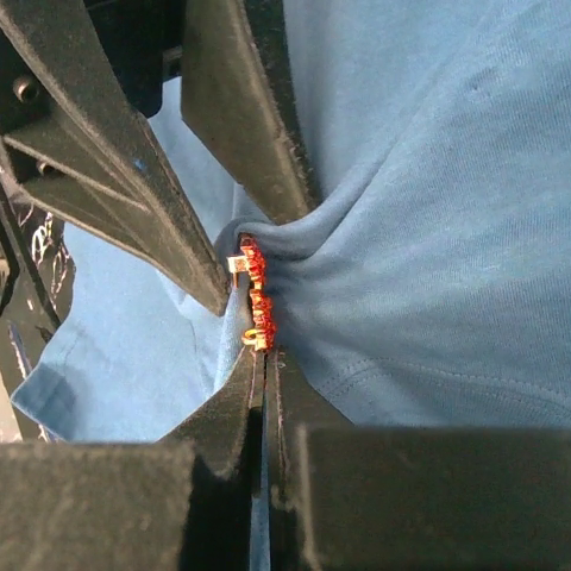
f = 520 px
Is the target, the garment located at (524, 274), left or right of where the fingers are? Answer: right
